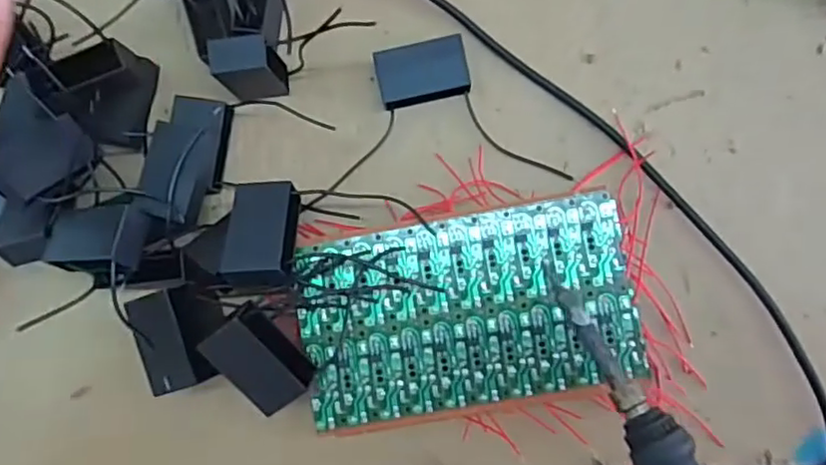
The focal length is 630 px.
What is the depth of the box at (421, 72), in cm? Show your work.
Edge pixels: (377, 82), (466, 61)
True size: about 5.0 cm
Size in the image = sqrt((466 - 377)^2 + (82 - 61)^2) = 91 px
Distance = focal length * true size / size in the image = 630 * 5.0 / 91 = 34.6 cm
